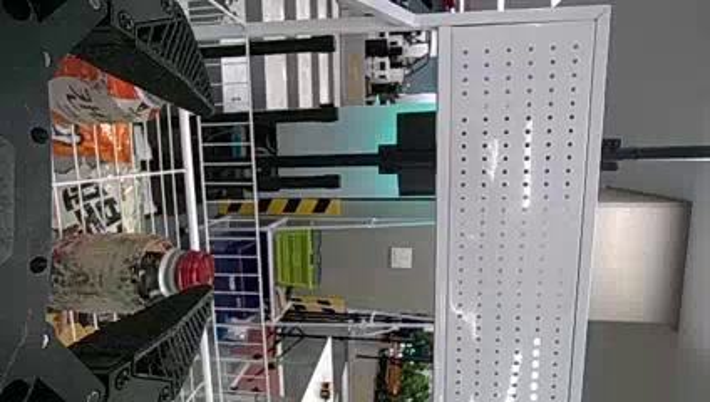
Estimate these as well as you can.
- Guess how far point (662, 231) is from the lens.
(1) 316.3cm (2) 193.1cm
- 2
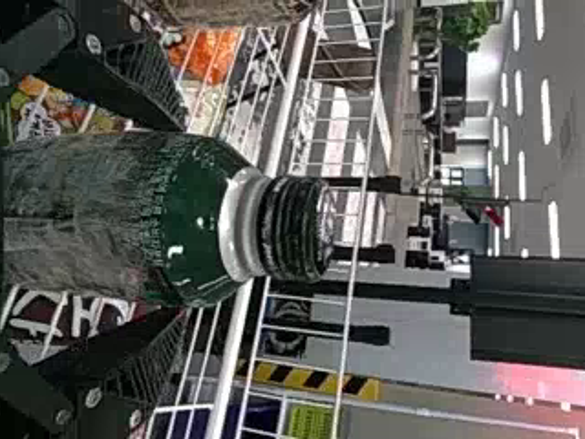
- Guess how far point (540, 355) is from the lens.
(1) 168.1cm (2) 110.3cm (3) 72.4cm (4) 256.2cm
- 2
